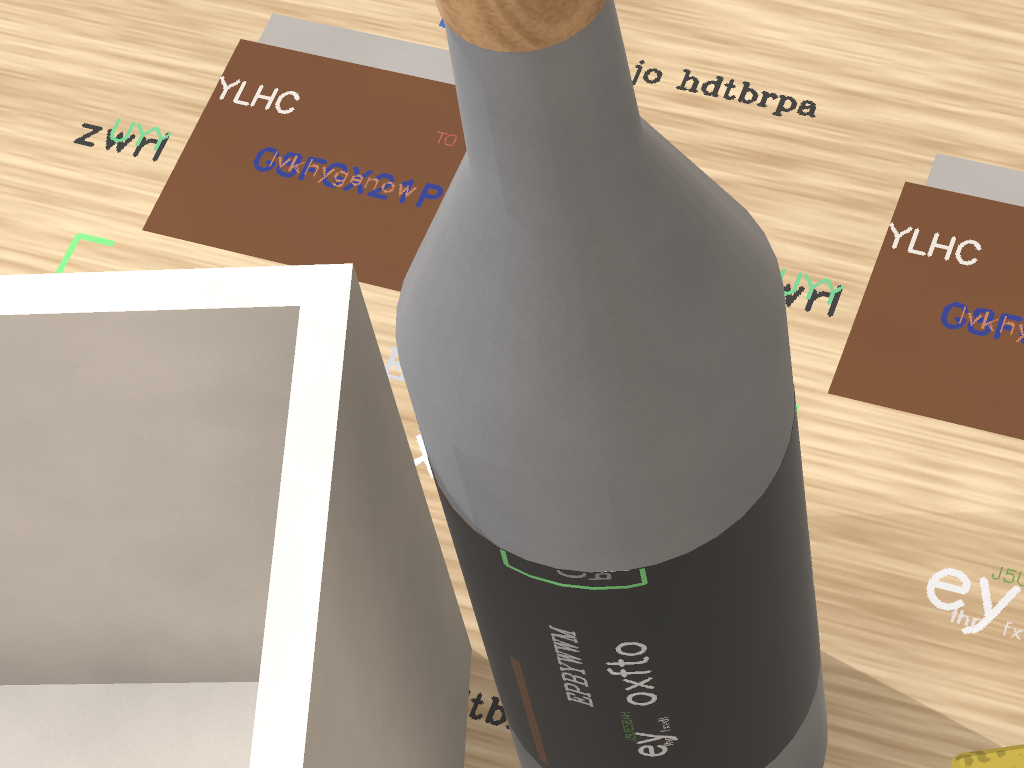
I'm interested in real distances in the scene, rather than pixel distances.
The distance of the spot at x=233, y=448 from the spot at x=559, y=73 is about 7 in.
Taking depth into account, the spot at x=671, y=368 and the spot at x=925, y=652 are 8 in apart.
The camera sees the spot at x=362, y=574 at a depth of 24 in.
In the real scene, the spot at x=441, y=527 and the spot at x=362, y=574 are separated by 6 in, point to point.
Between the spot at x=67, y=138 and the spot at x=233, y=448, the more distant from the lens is the spot at x=67, y=138.
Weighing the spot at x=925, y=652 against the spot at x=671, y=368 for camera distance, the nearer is the spot at x=671, y=368.
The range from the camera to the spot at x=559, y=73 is 20 in.
